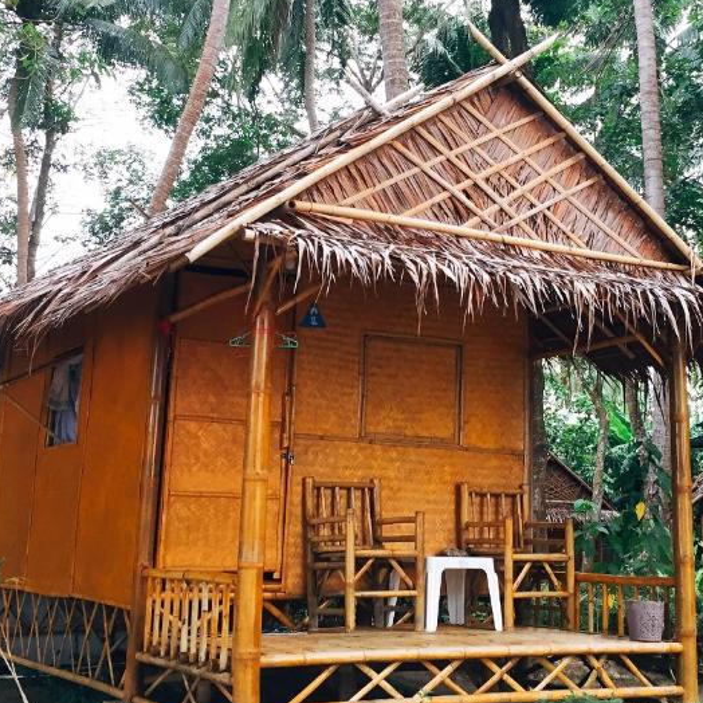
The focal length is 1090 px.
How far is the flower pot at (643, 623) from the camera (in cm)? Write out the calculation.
Opposite edges: (644, 598), (644, 642)
Physical size ≈ 26.4 cm
Size in the image = 642 − 598 = 44 px
Depth = focal length × physical size ÷ size in the image = 1090 × 26.4 ÷ 44 = 654.0 cm
